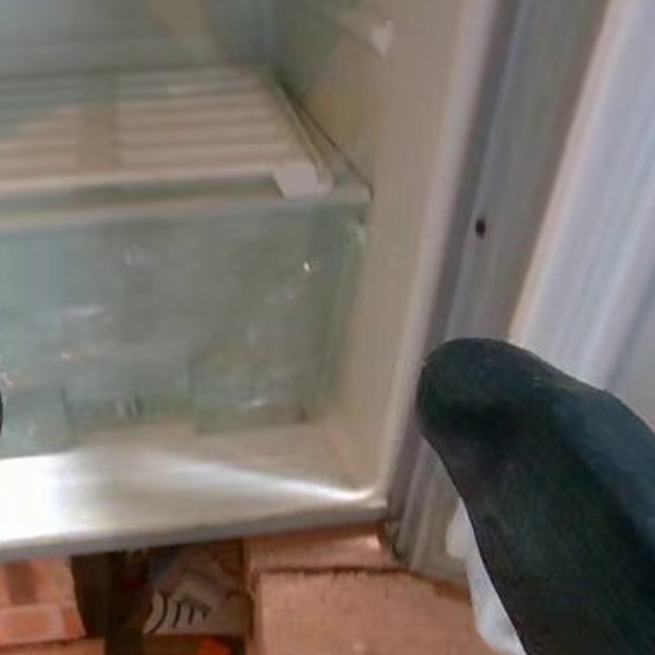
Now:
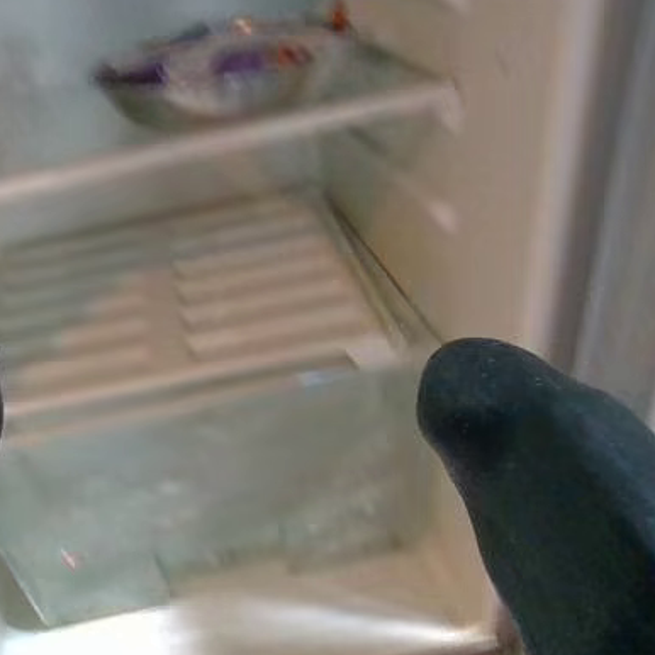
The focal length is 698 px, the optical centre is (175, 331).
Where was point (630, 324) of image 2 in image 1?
[543, 98]
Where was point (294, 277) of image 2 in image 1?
[233, 120]
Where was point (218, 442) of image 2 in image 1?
[136, 264]
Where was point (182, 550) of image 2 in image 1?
[89, 391]
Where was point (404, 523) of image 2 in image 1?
[313, 392]
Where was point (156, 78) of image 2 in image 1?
out of view
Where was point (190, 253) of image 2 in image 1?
[134, 98]
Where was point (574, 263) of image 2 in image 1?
[499, 43]
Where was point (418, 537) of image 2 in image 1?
[325, 408]
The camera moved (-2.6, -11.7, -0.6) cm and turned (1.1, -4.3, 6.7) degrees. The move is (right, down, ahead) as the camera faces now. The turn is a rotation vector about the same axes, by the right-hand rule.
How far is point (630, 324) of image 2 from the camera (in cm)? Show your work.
Same point in image 1: (543, 98)
Lens distortion: small
Without the rotation = (543, 98) rotated by (-1.1, 4.3, -6.7) degrees = (579, 57)
Disparity in y = 57 - 324 = -267 px
Pixels from centre = 57 - 331 = -274 px
Depth = (focal length * move down - pixels from centre * move ahead) / disparity = (698 * (-11.7) - (-274) * (-0.6)) / (-267) = (-8166.6 - 164.4) / (-267) = -8331 / (-267) = 31.2 cm
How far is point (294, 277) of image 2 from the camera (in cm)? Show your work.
Same point in image 1: (233, 120)
Lens distortion: small
Without the rotation = (233, 120) rotated by (-1.1, 4.3, -6.7) degrees = (261, 125)
Disparity in y = 125 - 277 = -152 px
Pixels from centre = 125 - 331 = -206 px
Depth = (focal length * move down - pixels from centre * move ahead) / disparity = (698 * (-11.7) - (-206) * (-0.6)) / (-152) = (-8166.6 - 123.6) / (-152) = -8290.2 / (-152) = 54.5 cm
